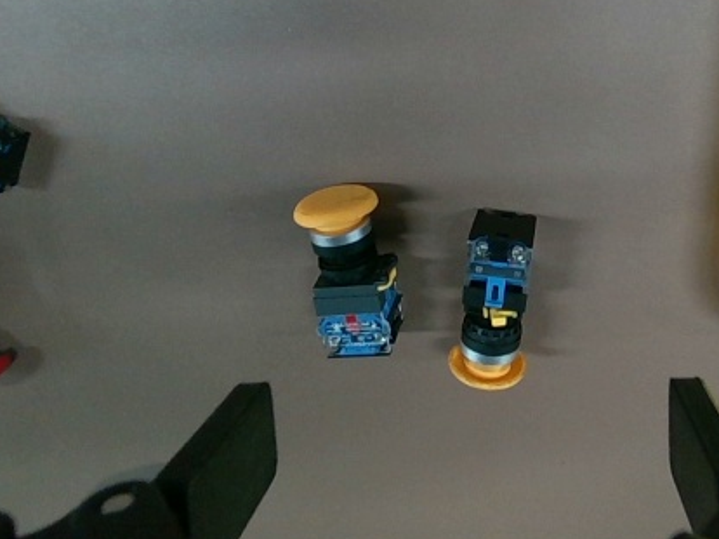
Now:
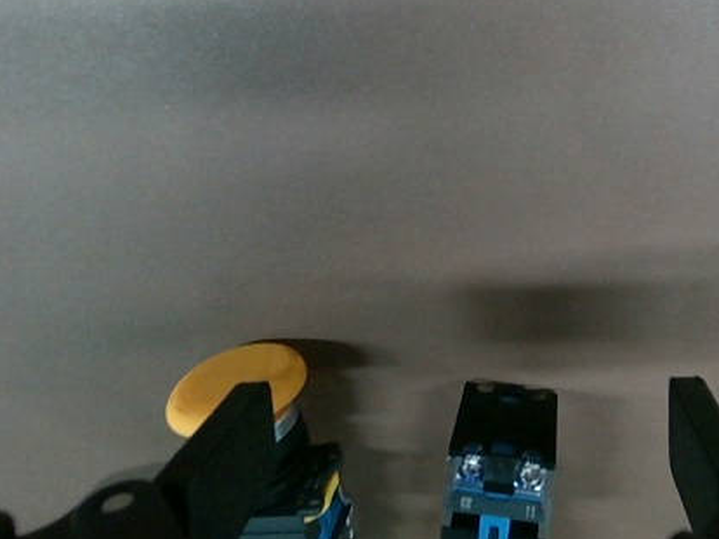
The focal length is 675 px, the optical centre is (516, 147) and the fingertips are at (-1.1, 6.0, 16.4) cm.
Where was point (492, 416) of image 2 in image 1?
[494, 225]
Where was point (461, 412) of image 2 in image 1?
[474, 224]
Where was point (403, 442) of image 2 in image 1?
[438, 252]
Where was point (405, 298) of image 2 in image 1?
[439, 155]
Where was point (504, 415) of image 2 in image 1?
[501, 224]
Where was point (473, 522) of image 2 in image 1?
[483, 284]
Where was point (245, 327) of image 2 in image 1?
[334, 176]
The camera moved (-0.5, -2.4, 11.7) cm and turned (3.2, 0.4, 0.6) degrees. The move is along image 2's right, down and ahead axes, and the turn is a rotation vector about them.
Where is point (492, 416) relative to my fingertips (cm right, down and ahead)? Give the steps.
In image 1: (494, 225)
Lens distortion: small
With the camera's turn undone = (494, 225) rotated by (-3.2, -0.4, -0.6) degrees = (490, 264)
Parallax in y = 264 − 416 = -152 px
Pixels from centre = 264 − 147 = 117 px
Depth = (focal length × move down − pixels from centre × move ahead) ÷ parallax = (675 × (-2.4) − 117 × 11.7) ÷ (-152) = (-1620 − 1368.9) ÷ (-152) = -2988.9 ÷ (-152) = 19.7 cm
Right of the camera = (x − centre x) × depth ÷ focal length = (492 − 516) × 19.7 ÷ 675 = -0.7 cm
Down from the camera = (y − centre y) × depth ÷ focal length = (416 − 147) × 19.7 ÷ 675 = 7.9 cm
From the fingertips = (right, down, depth) − fingertips = (-0.7, 7.9, 19.7) − (-1.1, 6.0, 16.4) = (0.4, 1.9, 3.3) cm
Between the fingers? no
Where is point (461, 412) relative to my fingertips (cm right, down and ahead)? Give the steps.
In image 1: (474, 224)
Lens distortion: small
With the camera's turn undone = (474, 224) rotated by (-3.2, -0.4, -0.6) degrees = (470, 263)
Parallax in y = 263 − 412 = -149 px
Pixels from centre = 263 − 147 = 116 px
Depth = (focal length × move down − pixels from centre × move ahead) ÷ parallax = (675 × (-2.4) − 116 × 11.7) ÷ (-149) = (-1620 − 1357.2) ÷ (-149) = -2977.2 ÷ (-149) = 20.0 cm
Right of the camera = (x − centre x) × depth ÷ focal length = (461 − 516) × 20.0 ÷ 675 = -1.6 cm
Down from the camera = (y − centre y) × depth ÷ focal length = (412 − 147) × 20.0 ÷ 675 = 7.9 cm
From the fingertips = (right, down, depth) − fingertips = (-1.6, 7.9, 20.0) − (-1.1, 6.0, 16.4) = (-0.5, 1.9, 3.6) cm
Between the fingers? no
